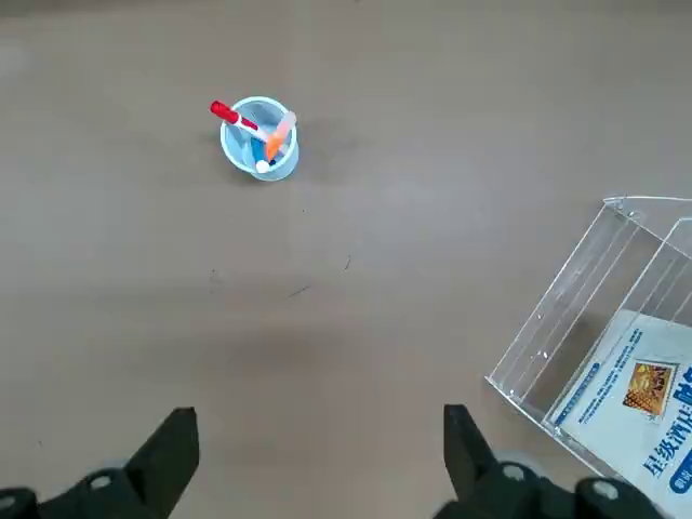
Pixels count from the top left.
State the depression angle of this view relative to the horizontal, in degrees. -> 87
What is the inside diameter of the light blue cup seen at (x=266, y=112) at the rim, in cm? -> 8.3
